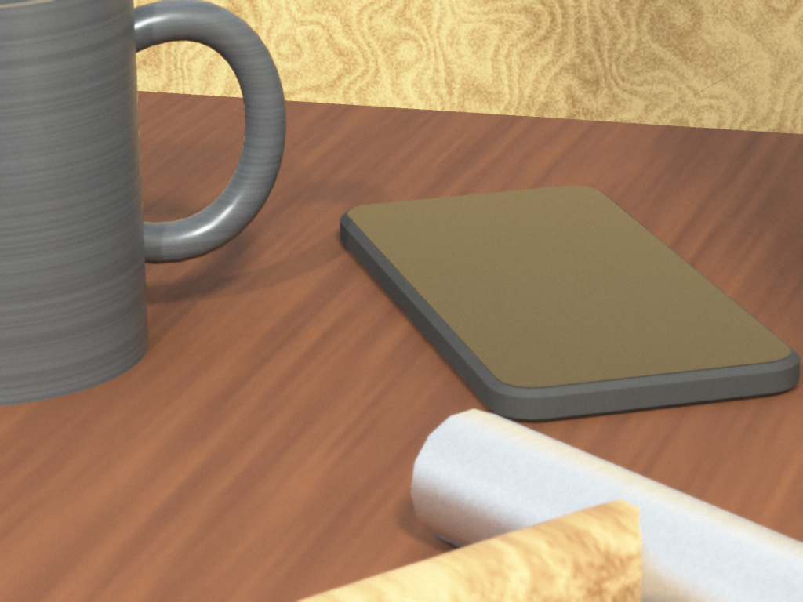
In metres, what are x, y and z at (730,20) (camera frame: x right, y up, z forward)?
(0.121, 0.104, 1.170)

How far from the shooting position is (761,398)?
708mm

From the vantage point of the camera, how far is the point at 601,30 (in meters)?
1.186

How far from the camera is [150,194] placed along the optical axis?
2.854 feet

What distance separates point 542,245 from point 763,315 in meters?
0.062

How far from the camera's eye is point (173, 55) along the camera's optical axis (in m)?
1.241

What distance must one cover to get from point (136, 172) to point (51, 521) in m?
0.111

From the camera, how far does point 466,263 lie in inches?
30.66

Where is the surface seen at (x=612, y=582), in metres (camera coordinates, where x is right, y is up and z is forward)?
(0.038, -0.051, 0.569)

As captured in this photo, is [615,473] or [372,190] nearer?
[615,473]

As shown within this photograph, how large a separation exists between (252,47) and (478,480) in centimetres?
17.0

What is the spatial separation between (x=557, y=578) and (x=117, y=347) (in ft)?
0.631

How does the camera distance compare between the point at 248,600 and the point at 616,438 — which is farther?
the point at 616,438

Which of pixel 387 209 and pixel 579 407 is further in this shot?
pixel 387 209

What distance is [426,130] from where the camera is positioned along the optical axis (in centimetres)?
92.8

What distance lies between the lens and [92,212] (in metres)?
0.711

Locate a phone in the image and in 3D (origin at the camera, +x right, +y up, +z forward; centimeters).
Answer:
(565, 305), at (3.9, -0.1, 74.7)

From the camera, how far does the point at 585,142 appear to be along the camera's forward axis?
91.3 centimetres
